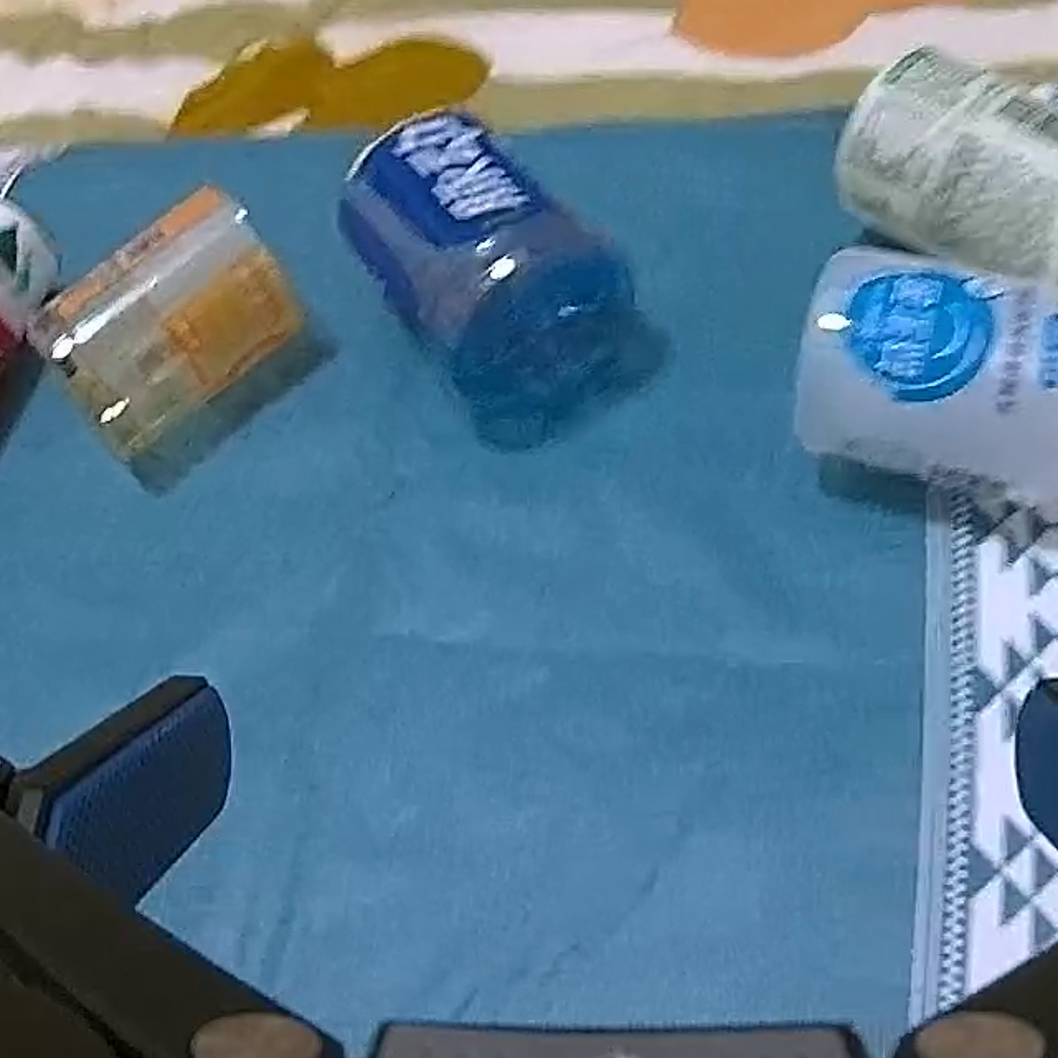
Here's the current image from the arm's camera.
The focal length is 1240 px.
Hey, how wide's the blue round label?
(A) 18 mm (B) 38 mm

(B) 38 mm

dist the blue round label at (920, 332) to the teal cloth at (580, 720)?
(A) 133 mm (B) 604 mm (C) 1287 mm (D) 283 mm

(A) 133 mm

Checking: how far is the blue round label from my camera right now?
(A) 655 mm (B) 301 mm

(B) 301 mm

